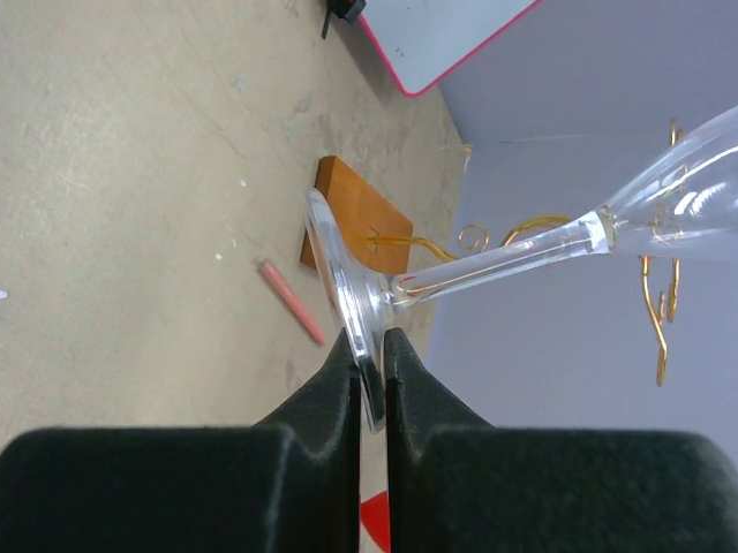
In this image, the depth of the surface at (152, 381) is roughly 374 millimetres.
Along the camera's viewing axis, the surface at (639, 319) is 725 millimetres out.
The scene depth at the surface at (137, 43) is 356 millimetres.
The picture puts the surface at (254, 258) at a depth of 464 millimetres.
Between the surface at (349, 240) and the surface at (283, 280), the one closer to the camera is the surface at (283, 280).
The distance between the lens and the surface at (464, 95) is 895 millimetres.
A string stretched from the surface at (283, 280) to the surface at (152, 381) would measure 157 millimetres.
